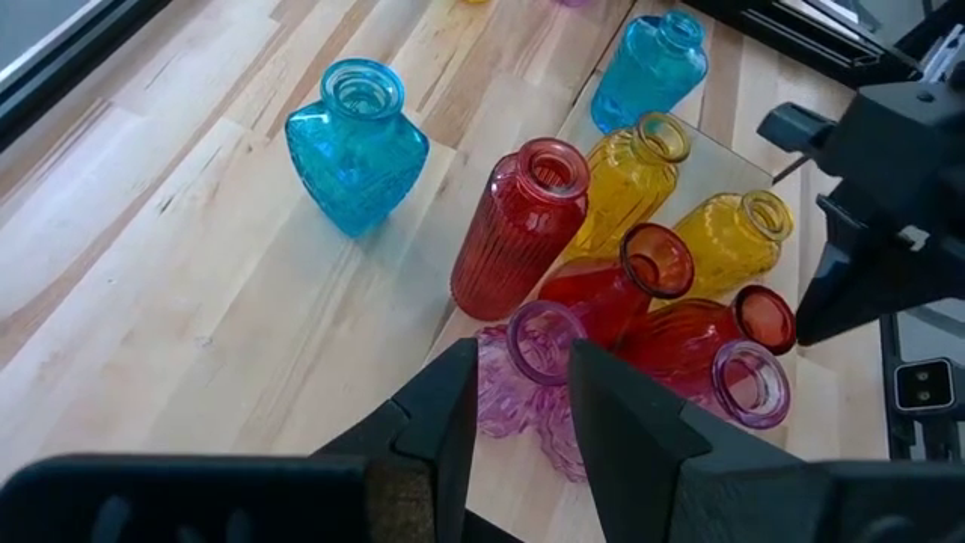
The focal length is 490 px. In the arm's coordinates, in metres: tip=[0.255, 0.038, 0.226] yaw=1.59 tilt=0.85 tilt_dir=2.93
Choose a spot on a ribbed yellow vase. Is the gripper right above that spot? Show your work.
Ribbed yellow vase: pixel (638, 156)
Going straight down, the gripper lands at: (413, 469)
Gap right in the picture ≈ 0.106 m
Gap up in the picture ≈ 0.161 m
Picture right, in the arm's axes = (cos(yaw), sin(yaw)) = (cos(1.59), sin(1.59)) = (-0.019, 1.000)
Picture up, in the arm's axes = (-sin(yaw), cos(yaw)) = (-1.000, -0.019)
Move = gap right × picture right + gap up × picture up = 0.106 × (-0.019, 1.000) + 0.161 × (-1.000, -0.019) = (-0.163, 0.103) m
New position = tip + move = (0.255, 0.038) + (-0.163, 0.103) = (0.092, 0.141) m
Length of the move = √((-0.163)² + 0.103²) = 0.193 m
Lined up (within 0.02 m)? 0.193 ≥ 0.02, so no
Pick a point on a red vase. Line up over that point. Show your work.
Red vase: pixel (531, 211)
Going straight down, the gripper lands at: (413, 469)
Gap right in the picture ≈ 0.033 m
Gap up in the picture ≈ 0.102 m
Picture right, in the arm's axes = (cos(yaw), sin(yaw)) = (cos(1.59), sin(1.59)) = (-0.019, 1.000)
Picture up, in the arm's axes = (-sin(yaw), cos(yaw)) = (-1.000, -0.019)
Move = gap right × picture right + gap up × picture up = 0.033 × (-0.019, 1.000) + 0.102 × (-1.000, -0.019) = (-0.103, 0.031) m
New position = tip + move = (0.255, 0.038) + (-0.103, 0.031) = (0.152, 0.069) m
Length of the move = √((-0.103)² + 0.031²) = 0.108 m
Already lined up (within 0.02 m)? 0.108 ≥ 0.02, so no
